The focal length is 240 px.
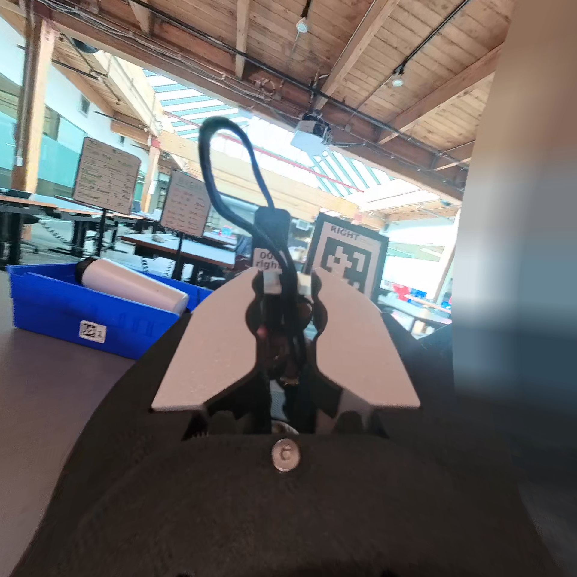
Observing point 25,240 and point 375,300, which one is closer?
point 375,300

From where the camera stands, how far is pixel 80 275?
1.558 feet

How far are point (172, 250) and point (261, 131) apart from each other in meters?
4.341

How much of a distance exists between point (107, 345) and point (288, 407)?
0.322 m

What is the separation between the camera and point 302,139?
11.759ft

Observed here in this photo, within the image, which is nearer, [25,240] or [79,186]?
[79,186]

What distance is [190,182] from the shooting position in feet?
4.554

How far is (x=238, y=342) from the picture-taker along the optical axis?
8.1 cm

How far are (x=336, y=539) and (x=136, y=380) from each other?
2.39 inches

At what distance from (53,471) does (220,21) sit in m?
4.522

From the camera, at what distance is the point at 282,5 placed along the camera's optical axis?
2603mm

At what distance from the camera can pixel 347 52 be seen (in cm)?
274.1

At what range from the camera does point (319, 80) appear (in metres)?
3.477

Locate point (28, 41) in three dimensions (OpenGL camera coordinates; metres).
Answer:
(-3.326, 3.153, -3.092)

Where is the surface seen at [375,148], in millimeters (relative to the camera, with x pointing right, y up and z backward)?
(1547, 2482, -4304)

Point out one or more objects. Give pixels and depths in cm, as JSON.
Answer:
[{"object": "white bottle", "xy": [131, 285], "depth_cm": 48.1}, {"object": "blue bin", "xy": [62, 312], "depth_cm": 39.0}, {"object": "counter", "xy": [47, 390], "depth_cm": 29.9}]

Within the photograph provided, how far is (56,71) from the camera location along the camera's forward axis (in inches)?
175.96

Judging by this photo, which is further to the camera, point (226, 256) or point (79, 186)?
point (226, 256)
